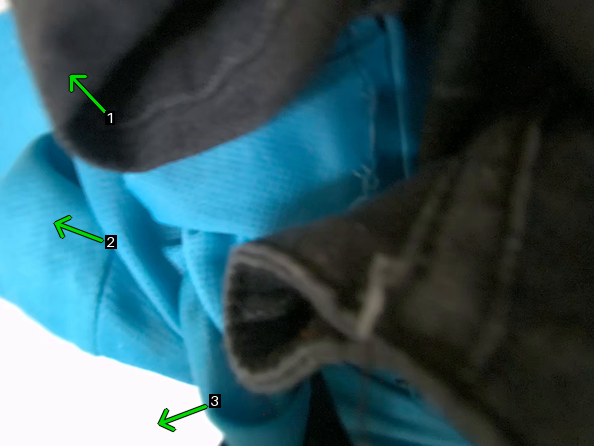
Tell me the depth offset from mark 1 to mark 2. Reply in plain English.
The camera's distance to mark 2 is greater than its distance to mark 1 by 2.5 cm.
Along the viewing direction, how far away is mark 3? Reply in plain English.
Measured from the camera, mark 3 is 10.1 cm away.
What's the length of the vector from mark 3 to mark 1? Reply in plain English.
Measured point to point, mark 3 and mark 1 are 11.8 cm apart.
